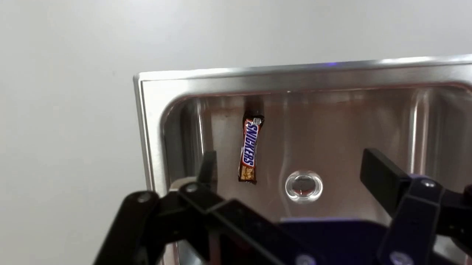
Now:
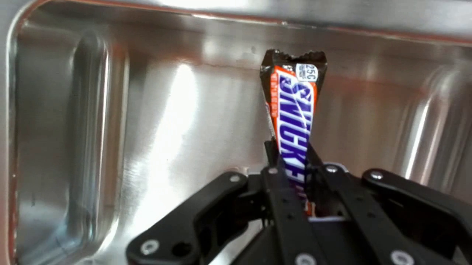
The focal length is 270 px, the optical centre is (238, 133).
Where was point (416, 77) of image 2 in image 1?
[406, 90]
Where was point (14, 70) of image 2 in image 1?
[165, 146]
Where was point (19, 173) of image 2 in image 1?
hidden
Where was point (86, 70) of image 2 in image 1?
[187, 129]
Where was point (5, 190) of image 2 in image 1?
hidden
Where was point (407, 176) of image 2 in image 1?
[412, 152]
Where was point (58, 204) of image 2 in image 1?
hidden
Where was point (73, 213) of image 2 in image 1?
hidden
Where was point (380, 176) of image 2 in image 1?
on the gripper
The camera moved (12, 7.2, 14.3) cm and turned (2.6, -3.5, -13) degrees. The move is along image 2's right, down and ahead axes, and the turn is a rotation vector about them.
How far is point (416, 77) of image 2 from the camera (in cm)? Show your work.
Same point in image 1: (406, 90)
Lens distortion: small
With the camera's turn undone = (406, 90) rotated by (-2.6, 3.5, 13) degrees = (433, 143)
Disparity in y = 143 − 77 = 66 px
Pixels from centre = 143 − 133 = 10 px
Depth = (focal length × move down − pixels from centre × move ahead) ÷ disparity = (270 × 7.2 − 10 × 14.3) ÷ 66 = (1944 − 143) ÷ 66 = 1801 ÷ 66 = 27.3 cm
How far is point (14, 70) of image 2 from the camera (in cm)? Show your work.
Same point in image 1: (165, 146)
Lens distortion: small
With the camera's turn undone = (165, 146) rotated by (-2.6, 3.5, 13) degrees = (180, 143)
Disparity in x = 180 − 14 = 166 px
Pixels from centre = 180 − 238 = -58 px
Depth = (focal length × move right − pixels from centre × move ahead) ÷ disparity = (270 × 12 − (-58) × 14.3) ÷ 166 = (3240 − (-829.4)) ÷ 166 = 4069.4 ÷ 166 = 24.5 cm
